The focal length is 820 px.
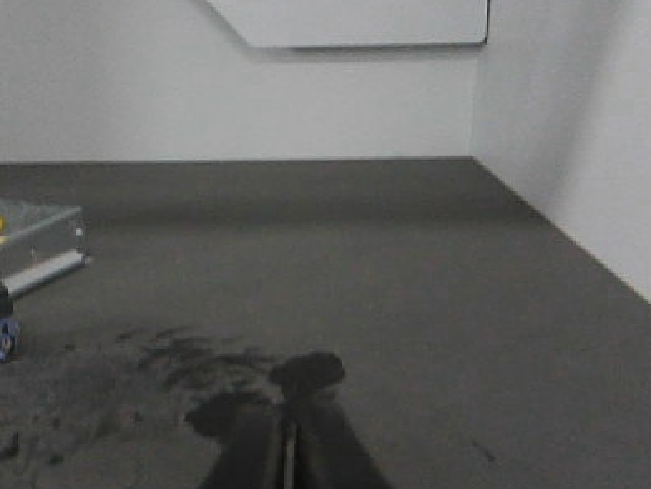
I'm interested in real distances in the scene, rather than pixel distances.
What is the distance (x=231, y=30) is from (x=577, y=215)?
18.51 inches

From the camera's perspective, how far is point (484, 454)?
1.168 feet

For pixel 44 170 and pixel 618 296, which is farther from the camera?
pixel 44 170

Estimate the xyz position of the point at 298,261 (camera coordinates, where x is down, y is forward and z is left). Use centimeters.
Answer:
(1.3, 60.6, 2.0)

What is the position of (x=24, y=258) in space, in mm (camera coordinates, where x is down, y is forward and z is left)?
(9, 542, 201)

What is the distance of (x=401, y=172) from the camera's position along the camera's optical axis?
90.2 cm

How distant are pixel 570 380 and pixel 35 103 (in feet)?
2.42

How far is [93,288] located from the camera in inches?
21.66

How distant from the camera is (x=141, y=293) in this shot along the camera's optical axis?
544mm

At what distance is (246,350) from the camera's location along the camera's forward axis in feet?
1.50

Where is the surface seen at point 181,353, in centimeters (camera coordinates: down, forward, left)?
(6.1, 45.2, 8.0)

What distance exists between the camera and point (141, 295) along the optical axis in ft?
1.77

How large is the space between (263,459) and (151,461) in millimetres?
269

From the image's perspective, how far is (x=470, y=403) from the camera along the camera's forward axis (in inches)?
15.79

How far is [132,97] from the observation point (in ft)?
3.14

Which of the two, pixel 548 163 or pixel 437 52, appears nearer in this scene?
pixel 548 163

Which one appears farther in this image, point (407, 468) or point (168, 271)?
point (168, 271)

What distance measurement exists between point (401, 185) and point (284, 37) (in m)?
0.22

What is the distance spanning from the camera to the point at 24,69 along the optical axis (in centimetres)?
94.0

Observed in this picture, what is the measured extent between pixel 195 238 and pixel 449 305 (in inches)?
9.36

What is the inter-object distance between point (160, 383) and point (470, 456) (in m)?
0.16

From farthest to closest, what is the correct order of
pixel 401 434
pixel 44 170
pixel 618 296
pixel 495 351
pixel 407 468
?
pixel 44 170, pixel 618 296, pixel 495 351, pixel 401 434, pixel 407 468

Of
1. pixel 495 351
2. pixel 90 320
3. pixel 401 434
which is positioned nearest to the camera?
pixel 401 434
